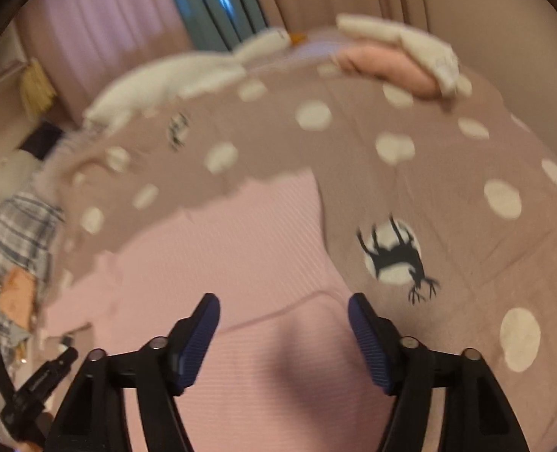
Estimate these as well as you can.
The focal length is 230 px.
d(the surface at (289, 46), the surface at (166, 129)): 25 in
real distance the surface at (231, 239) to the surface at (222, 184): 5 in
the surface at (222, 184) camera distance: 16 in
